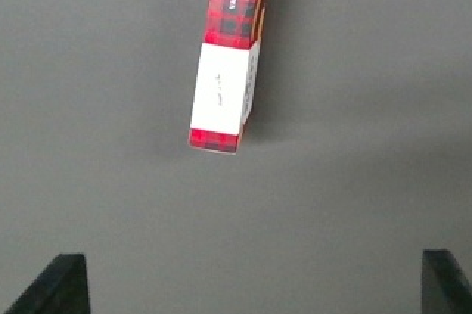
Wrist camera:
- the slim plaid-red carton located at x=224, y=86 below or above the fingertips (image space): Above.
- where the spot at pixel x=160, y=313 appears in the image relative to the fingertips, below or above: Below.
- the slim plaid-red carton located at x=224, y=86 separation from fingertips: 31.7 cm.
